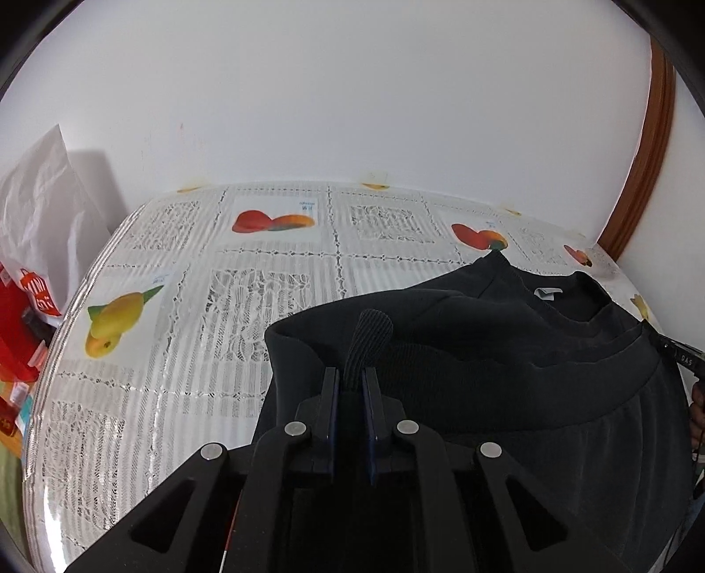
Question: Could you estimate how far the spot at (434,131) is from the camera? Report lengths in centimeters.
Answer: 27.9 centimeters

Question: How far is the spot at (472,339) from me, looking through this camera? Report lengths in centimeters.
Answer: 14.8 centimeters

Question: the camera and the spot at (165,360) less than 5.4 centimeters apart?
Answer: no

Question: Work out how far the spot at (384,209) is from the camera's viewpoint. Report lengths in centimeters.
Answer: 28.7 centimeters

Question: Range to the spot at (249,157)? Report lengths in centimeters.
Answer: 27.5 centimeters

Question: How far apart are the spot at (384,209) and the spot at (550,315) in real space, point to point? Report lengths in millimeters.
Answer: 203 millimeters

